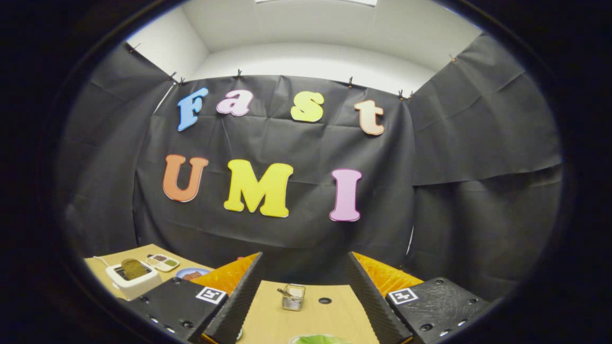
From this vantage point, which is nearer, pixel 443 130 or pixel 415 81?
pixel 443 130

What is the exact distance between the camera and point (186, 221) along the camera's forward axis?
793mm

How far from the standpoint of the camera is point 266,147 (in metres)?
0.929

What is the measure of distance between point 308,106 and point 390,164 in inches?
25.07

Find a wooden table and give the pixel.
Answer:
(278,324)

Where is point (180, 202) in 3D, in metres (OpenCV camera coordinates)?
(-0.770, 0.203, 0.814)

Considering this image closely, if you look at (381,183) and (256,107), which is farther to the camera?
(256,107)

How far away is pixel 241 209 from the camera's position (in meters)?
0.863

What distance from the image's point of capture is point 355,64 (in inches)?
43.86

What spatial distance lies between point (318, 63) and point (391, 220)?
4.537 ft

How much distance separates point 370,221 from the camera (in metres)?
0.863

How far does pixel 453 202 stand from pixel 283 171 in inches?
34.98

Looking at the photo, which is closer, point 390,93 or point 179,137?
point 179,137

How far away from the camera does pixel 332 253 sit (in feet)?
2.726

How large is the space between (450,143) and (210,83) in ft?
5.388

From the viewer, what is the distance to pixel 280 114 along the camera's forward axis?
0.973m

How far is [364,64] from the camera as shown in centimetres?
112.4

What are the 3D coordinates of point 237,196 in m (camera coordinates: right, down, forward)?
(-0.380, 0.153, 0.876)
